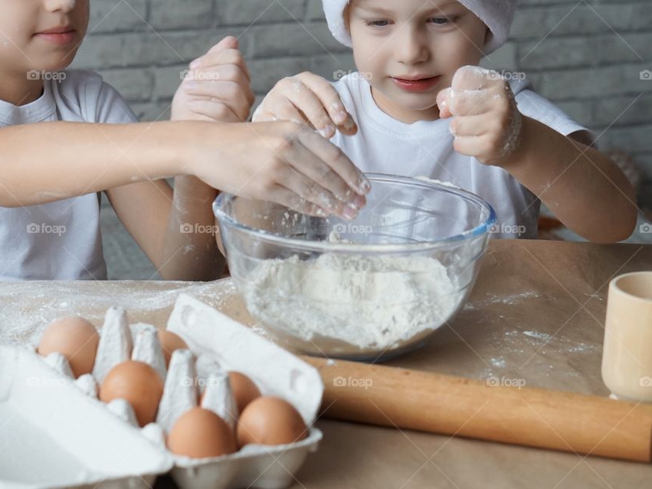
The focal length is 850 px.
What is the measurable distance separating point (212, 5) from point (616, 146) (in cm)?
145

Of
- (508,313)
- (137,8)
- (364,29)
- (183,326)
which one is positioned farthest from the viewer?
(137,8)

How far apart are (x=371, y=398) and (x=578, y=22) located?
2.32 meters

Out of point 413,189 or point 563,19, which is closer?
point 413,189

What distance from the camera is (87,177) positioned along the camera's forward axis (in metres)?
1.10

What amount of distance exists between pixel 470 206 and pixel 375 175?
0.13 meters

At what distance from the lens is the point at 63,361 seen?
2.44 feet

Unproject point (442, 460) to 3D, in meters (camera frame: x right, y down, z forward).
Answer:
(0.10, 0.18, 0.72)

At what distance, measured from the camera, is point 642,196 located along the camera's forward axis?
9.66 ft

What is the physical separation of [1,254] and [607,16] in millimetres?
2152

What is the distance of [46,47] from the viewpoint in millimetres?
1290

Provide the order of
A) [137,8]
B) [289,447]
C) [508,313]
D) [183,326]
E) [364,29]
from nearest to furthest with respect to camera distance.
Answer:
[289,447] < [183,326] < [508,313] < [364,29] < [137,8]

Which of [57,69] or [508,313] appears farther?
[57,69]

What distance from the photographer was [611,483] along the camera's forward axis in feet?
2.24

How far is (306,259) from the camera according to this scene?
0.91 metres

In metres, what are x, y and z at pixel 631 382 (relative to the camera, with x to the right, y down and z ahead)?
(0.27, 0.12, 0.75)

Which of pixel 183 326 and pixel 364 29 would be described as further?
pixel 364 29

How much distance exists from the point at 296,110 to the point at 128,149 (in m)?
0.24

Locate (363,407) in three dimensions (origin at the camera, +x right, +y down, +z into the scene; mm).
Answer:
(34, 146, 759)

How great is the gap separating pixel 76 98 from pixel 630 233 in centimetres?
96

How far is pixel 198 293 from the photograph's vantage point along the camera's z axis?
42.3 inches

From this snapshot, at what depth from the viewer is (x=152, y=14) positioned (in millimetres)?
2539

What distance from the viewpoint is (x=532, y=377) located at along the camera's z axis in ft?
2.80
